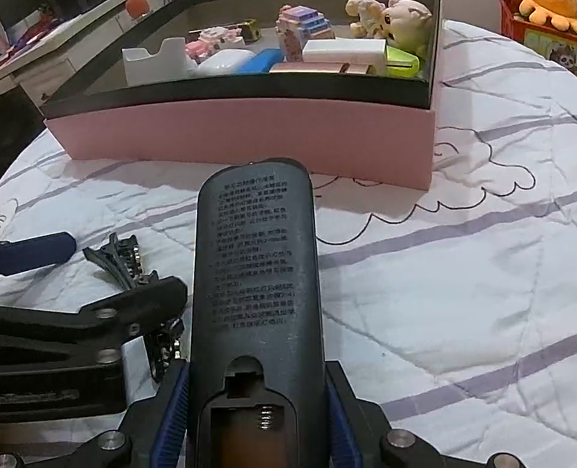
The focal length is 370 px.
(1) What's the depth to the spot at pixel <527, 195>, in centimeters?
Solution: 15.9 centimeters
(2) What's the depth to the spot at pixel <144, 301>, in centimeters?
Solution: 13.4 centimeters
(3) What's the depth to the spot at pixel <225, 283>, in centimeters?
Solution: 11.5 centimeters
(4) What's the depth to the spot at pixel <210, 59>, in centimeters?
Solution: 26.9 centimeters
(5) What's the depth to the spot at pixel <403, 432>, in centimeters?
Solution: 7.4 centimeters
